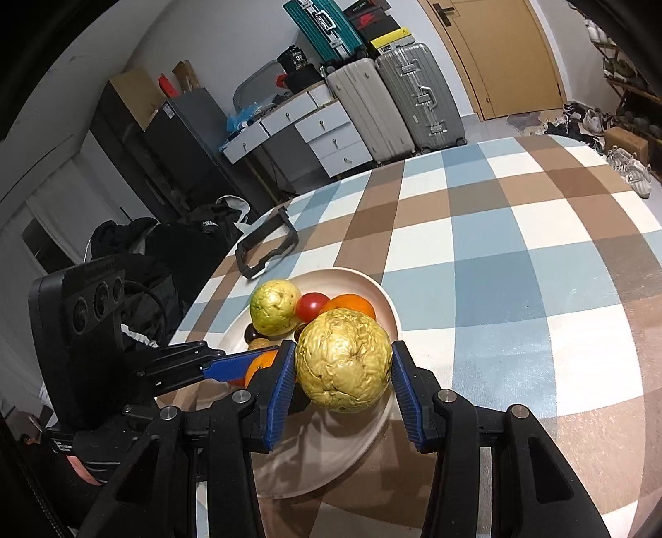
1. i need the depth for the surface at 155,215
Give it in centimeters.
226.7 cm.
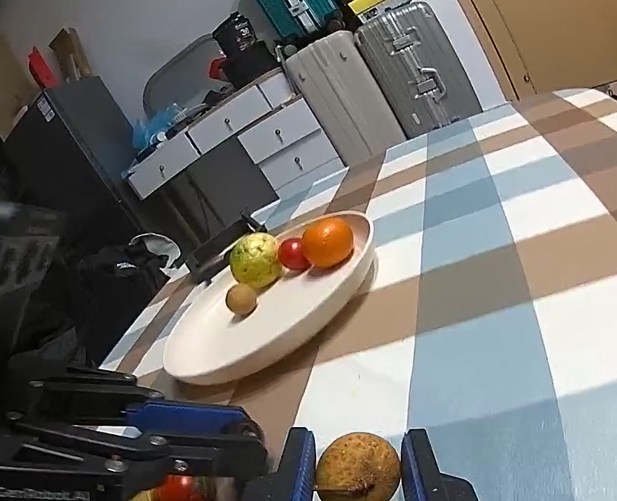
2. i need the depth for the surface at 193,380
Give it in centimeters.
28.1 cm.
